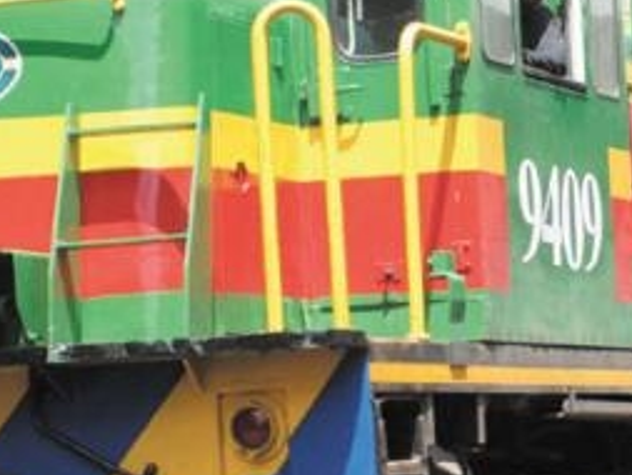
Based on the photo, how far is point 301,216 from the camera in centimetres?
667

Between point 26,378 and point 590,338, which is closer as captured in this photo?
point 26,378

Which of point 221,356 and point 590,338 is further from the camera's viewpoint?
point 590,338

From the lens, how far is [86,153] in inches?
250

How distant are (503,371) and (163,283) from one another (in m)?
1.10

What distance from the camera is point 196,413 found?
606cm

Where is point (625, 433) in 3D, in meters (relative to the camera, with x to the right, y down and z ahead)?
(1.22, 0.77, 8.29)

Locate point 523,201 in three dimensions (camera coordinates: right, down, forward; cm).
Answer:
(70, -12, 710)

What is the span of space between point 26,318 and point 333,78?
3.83 feet

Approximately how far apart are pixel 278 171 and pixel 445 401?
885mm

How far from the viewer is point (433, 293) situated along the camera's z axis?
268 inches

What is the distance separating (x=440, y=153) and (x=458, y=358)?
786 mm

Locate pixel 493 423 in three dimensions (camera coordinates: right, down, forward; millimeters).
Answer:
(613, 644, 7319)

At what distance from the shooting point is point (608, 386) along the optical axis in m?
7.30

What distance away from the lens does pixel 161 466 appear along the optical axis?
240 inches

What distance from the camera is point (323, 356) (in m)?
5.90

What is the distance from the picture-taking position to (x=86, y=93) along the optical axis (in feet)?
20.9

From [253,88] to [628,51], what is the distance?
2.37 metres

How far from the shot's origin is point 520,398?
6.82 meters

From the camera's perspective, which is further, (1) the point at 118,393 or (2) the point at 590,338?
(2) the point at 590,338

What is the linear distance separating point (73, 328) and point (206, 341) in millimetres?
612
